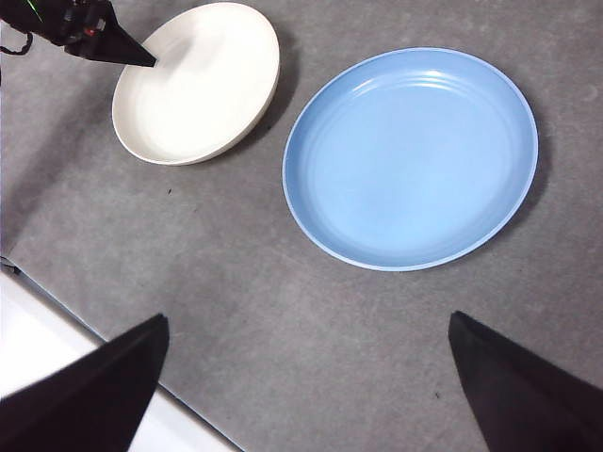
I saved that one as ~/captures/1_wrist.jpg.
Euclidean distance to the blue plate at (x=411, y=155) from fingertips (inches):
10.5
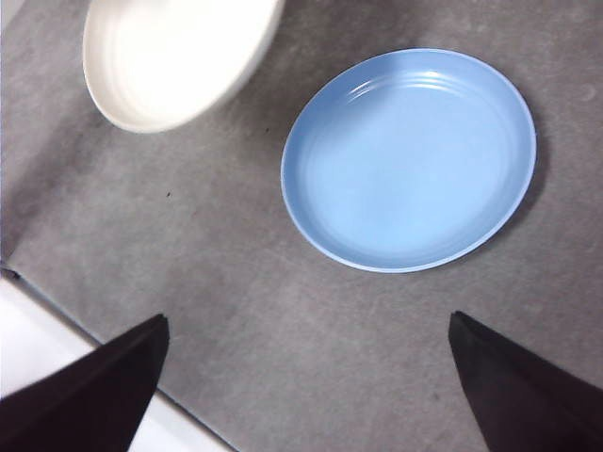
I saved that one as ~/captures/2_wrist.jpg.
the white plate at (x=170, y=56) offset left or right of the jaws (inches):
left 4.5
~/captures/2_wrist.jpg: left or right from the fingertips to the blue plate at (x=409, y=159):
right
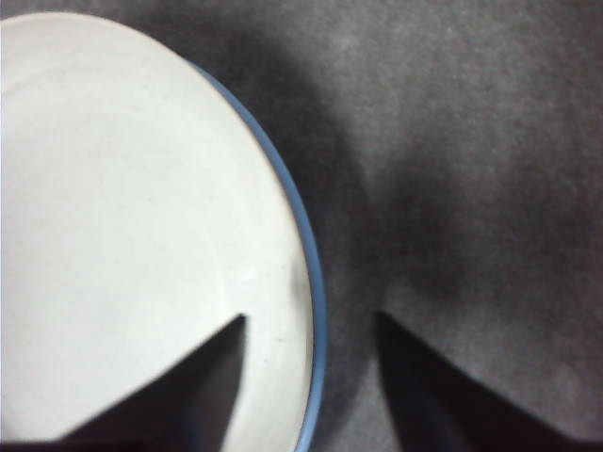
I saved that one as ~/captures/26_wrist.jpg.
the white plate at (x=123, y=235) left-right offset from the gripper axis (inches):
left 2.9
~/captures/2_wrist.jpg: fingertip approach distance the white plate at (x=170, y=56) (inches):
10.9
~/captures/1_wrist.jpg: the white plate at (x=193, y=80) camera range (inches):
18.6
